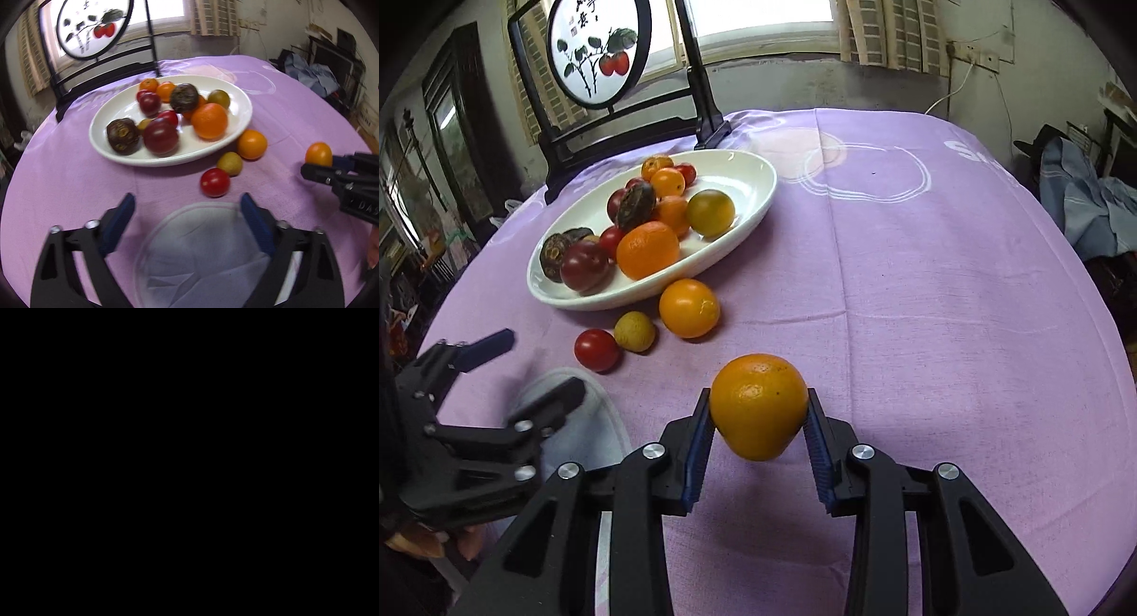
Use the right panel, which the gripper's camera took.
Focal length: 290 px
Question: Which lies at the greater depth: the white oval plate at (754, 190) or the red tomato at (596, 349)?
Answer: The white oval plate

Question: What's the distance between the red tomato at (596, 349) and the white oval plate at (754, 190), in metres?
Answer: Roughly 0.196 m

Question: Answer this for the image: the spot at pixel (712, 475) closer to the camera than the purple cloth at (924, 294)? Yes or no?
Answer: Yes

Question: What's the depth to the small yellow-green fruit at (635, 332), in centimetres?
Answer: Roughly 16.7 cm

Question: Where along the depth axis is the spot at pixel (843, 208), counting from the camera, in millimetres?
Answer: Roughly 234 mm

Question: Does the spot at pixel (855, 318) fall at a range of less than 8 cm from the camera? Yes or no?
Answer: No

